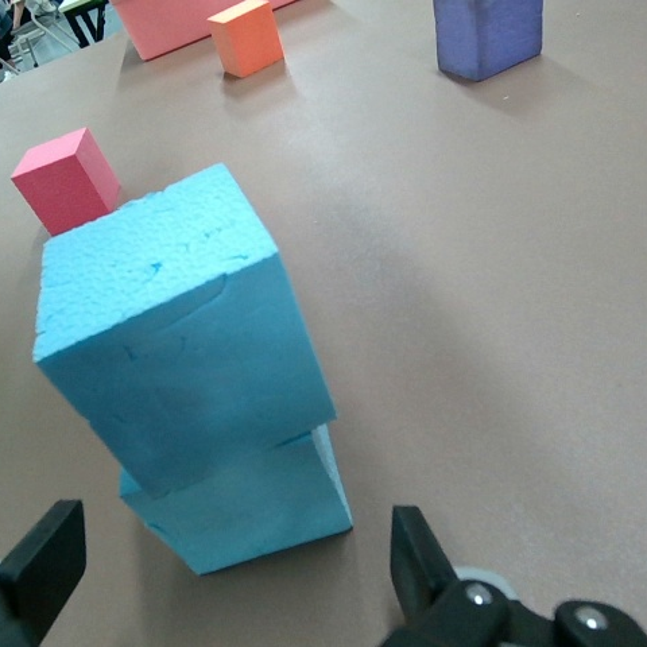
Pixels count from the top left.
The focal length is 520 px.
### How far forward along the approach axis does the block at column 65, row 178 sit relative to the gripper's fingertips?
about 27.8 centimetres

### How far do I need to slide sideways to line up with the block at column 65, row 178?
15.8 centimetres to the left

### Compute the up-down displacement of the block at column 65, row 178 from the gripper's pointing axis in the gripper frame.
14.8 centimetres up

